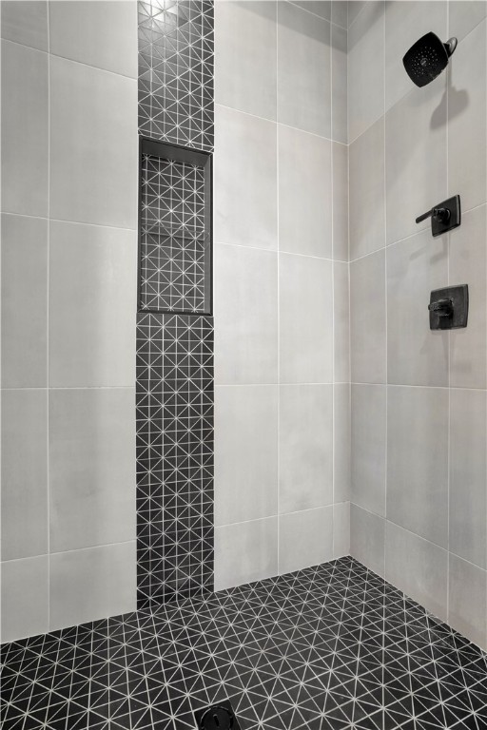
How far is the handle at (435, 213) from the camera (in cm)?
121.5
